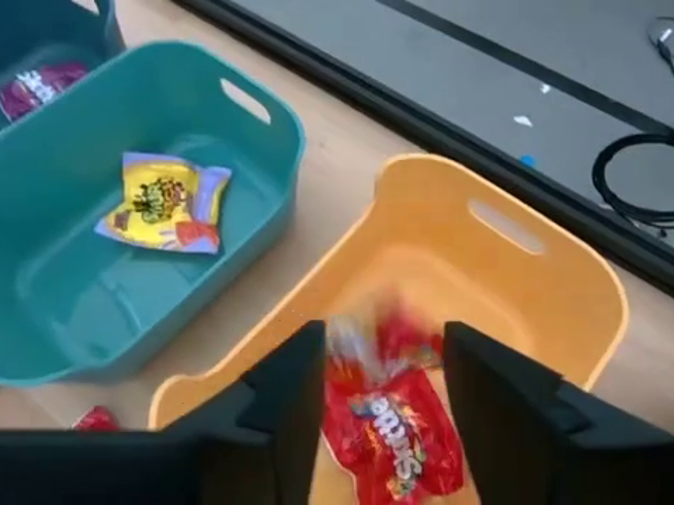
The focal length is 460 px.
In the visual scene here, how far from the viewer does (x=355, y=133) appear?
356 mm

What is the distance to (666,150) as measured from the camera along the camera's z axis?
130.0 cm

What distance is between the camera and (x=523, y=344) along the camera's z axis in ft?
0.90

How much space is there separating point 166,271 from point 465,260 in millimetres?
195

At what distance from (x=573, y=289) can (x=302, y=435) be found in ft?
0.68

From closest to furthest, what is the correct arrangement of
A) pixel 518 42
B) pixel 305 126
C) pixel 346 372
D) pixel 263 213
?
pixel 346 372
pixel 263 213
pixel 305 126
pixel 518 42

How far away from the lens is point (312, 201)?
1.083ft

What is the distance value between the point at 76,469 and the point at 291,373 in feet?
0.14

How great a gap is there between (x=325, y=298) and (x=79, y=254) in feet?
0.57

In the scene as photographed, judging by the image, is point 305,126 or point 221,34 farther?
point 221,34

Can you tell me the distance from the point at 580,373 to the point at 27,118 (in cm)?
32.7

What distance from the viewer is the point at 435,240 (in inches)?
11.34

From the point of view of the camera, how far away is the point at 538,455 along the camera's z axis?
6.4 cm

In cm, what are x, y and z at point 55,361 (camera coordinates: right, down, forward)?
(-16.3, 6.3, 26.1)

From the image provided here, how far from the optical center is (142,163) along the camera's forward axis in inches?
12.78

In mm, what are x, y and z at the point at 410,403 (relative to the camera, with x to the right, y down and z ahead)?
(41, 84, 252)

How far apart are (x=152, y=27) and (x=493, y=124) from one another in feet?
4.13

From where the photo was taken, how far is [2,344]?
0.23m

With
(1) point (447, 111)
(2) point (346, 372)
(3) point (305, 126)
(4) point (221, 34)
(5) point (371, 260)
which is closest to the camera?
(2) point (346, 372)

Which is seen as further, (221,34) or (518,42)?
(518,42)

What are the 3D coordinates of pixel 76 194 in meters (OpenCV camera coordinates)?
(-0.178, -0.040, 0.310)

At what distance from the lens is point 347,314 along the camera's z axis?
0.29 metres

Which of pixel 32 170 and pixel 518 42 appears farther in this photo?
pixel 518 42
